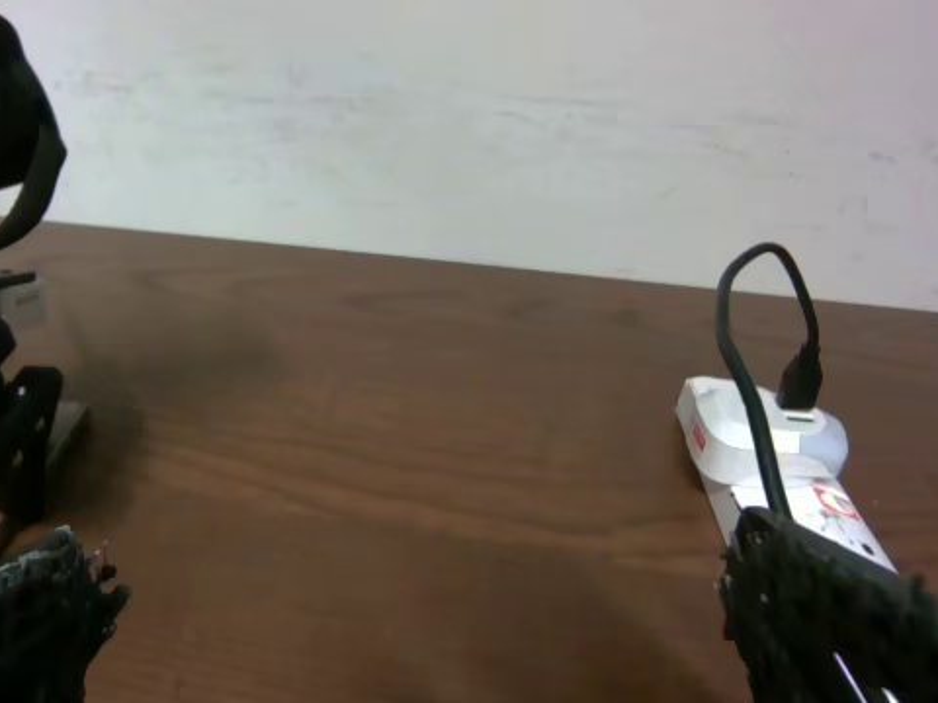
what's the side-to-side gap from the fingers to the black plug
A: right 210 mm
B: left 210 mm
A
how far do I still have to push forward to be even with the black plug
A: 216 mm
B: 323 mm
A
